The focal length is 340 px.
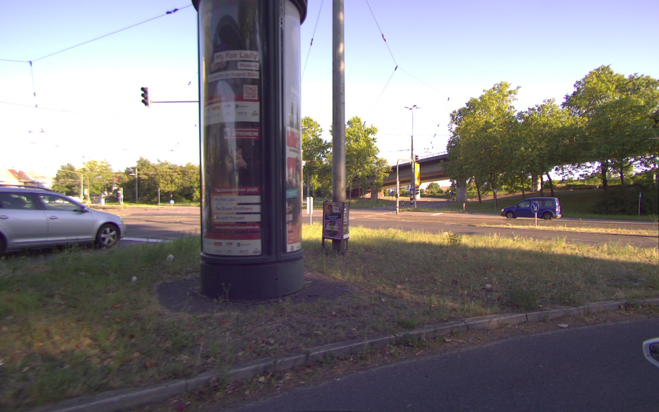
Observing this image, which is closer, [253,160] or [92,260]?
[253,160]

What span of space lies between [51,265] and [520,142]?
150 ft

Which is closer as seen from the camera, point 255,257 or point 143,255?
point 255,257

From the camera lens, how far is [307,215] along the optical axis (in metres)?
15.9

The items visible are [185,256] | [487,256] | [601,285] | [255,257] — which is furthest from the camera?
[487,256]

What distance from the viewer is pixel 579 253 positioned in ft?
27.6

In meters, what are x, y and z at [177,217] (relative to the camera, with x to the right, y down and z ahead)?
(-9.96, 0.53, 21.83)

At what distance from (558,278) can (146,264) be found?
7409mm

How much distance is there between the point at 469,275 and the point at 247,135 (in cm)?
443

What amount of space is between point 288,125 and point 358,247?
4.57 metres

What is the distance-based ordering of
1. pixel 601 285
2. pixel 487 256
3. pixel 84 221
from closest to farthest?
1. pixel 601 285
2. pixel 487 256
3. pixel 84 221

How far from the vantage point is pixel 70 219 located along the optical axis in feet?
26.4

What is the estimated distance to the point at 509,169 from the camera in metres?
43.1

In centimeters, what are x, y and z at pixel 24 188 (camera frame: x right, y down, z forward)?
(-672, -42, 738)

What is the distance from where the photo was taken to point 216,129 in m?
4.48

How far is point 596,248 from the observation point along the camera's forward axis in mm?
10050

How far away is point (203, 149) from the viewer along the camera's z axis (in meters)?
4.58

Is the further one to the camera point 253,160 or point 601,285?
point 601,285

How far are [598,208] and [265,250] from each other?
47.2m

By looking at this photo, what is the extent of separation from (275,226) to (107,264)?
3333mm

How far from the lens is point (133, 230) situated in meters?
12.6

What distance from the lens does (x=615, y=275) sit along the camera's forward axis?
20.5ft

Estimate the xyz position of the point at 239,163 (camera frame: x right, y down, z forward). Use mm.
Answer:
(-1218, -562, 4436)
